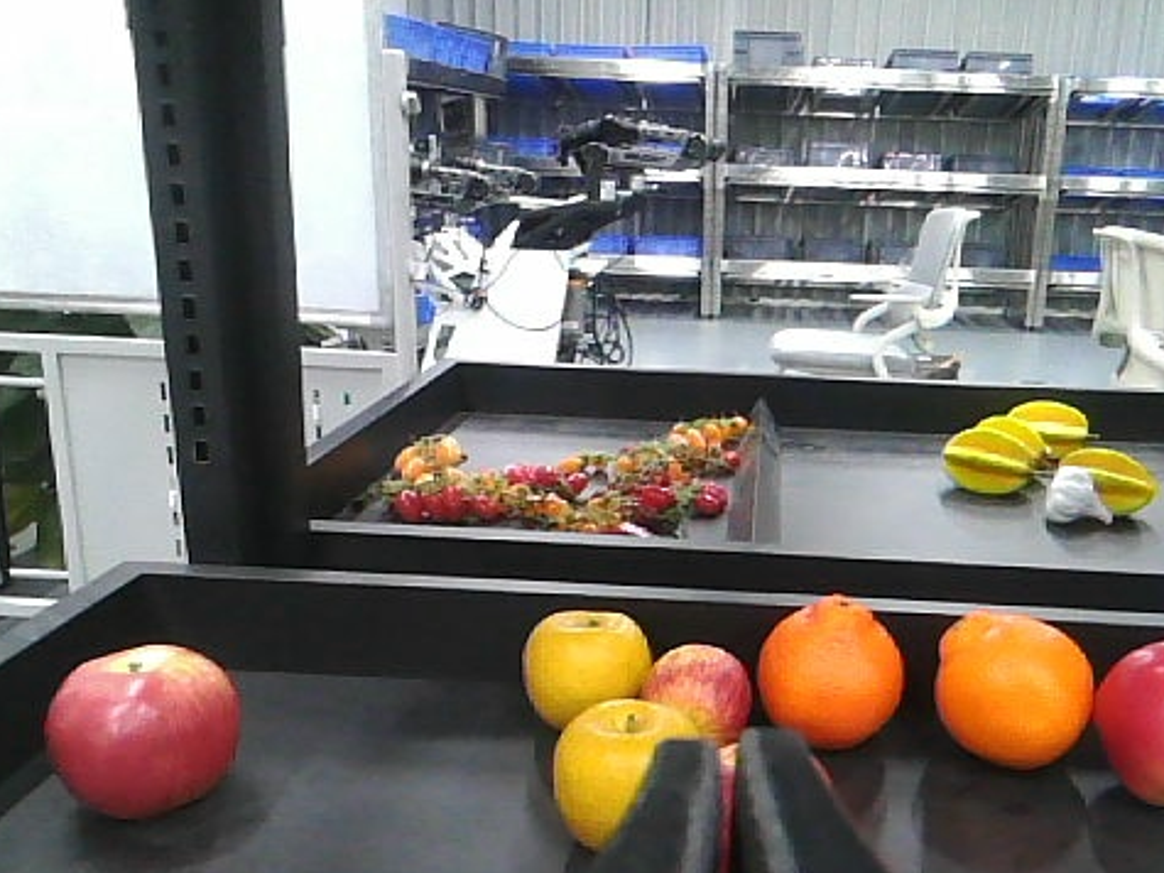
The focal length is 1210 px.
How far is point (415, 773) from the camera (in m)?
0.701
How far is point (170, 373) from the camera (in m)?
0.799
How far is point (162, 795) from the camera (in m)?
0.628
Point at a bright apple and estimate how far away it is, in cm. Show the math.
Position in the image: (148, 717)
Endpoints: (121, 651), (168, 810)
Size in pixels = sqrt((168 - 121)**2 + (810 - 651)**2) = 166 px
True size ~ 8.8 cm
Depth = focal length * true size / size in pixels = 1210 * 8.8 / 166 = 64.1 cm
